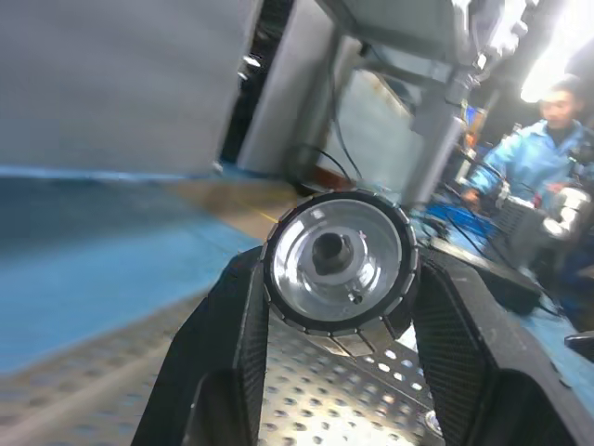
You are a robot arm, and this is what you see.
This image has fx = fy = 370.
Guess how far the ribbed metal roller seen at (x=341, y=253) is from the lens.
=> Depth: 9.2 centimeters.
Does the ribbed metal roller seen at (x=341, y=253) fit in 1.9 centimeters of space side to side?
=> Nope.
